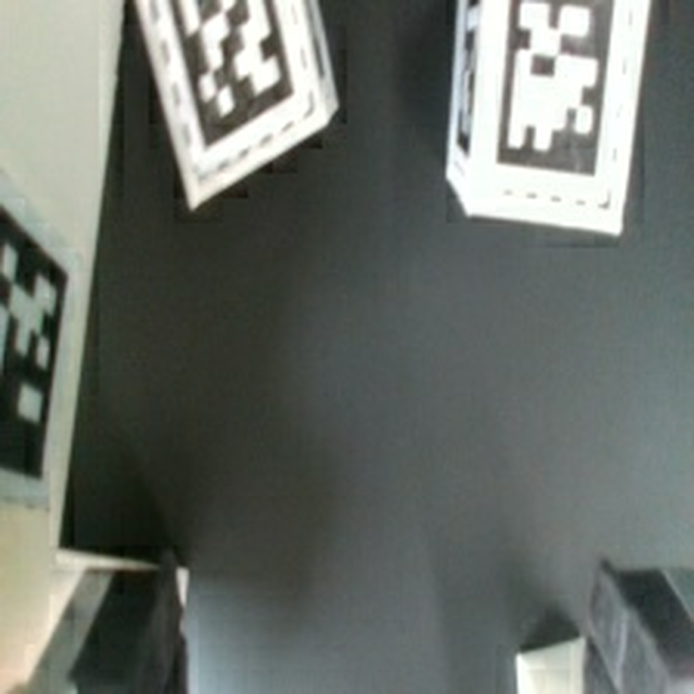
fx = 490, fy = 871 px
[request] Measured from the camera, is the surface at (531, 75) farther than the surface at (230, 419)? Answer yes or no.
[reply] no
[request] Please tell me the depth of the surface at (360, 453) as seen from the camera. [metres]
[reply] It's about 0.143 m away.
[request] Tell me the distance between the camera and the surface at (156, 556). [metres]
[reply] I'd say 0.151 m.
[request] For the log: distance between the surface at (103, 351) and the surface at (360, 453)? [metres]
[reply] I get 0.075 m.
